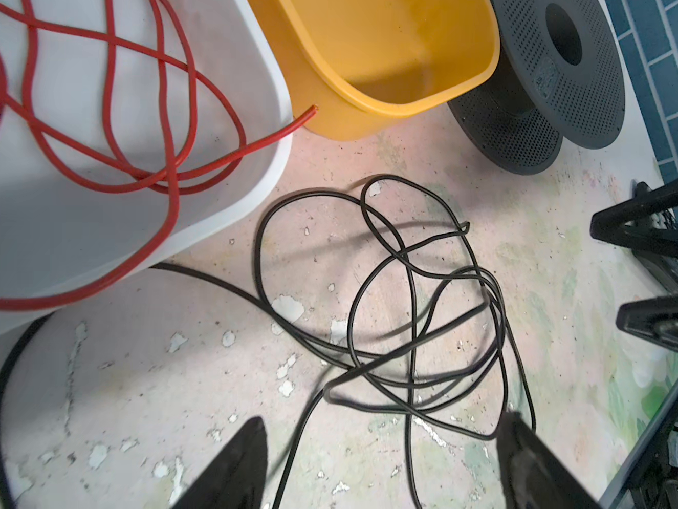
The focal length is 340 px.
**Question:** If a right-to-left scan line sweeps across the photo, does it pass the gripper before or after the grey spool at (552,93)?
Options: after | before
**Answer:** after

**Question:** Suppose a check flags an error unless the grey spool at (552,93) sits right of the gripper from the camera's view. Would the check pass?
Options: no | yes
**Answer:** yes

